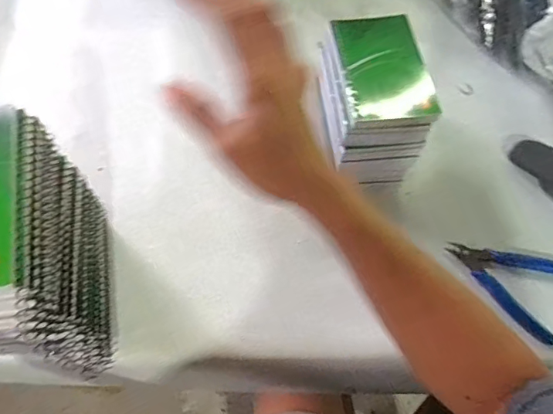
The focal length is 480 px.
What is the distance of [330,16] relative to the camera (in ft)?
2.338

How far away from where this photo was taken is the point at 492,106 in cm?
59.9

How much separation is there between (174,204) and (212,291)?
4.21 inches

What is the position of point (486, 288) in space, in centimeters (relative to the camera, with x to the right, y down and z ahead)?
(19.8, 7.8, 45.3)

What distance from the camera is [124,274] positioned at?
0.452m

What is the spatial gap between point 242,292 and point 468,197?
0.908ft

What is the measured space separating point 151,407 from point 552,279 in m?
0.942

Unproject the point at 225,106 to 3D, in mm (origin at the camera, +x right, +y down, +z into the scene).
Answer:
(-31, -59, 287)

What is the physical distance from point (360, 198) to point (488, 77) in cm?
38.6

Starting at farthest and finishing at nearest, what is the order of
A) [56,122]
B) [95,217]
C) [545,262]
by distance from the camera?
[56,122]
[545,262]
[95,217]

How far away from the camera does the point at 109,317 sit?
0.426 meters

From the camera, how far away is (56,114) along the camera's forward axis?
1.771 feet

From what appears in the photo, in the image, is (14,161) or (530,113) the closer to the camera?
(14,161)

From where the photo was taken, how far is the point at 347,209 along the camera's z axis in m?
0.302

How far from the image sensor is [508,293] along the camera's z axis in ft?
1.470

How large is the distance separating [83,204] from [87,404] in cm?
87.5

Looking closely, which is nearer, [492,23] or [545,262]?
[545,262]

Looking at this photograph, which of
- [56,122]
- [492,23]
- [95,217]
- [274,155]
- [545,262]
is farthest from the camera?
[492,23]

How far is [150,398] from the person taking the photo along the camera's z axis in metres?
1.101

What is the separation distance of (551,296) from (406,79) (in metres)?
0.246

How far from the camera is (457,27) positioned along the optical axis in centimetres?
62.4

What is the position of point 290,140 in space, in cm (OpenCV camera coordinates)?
(0.8, -4.0, 29.4)

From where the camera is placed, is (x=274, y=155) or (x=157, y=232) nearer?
(x=274, y=155)
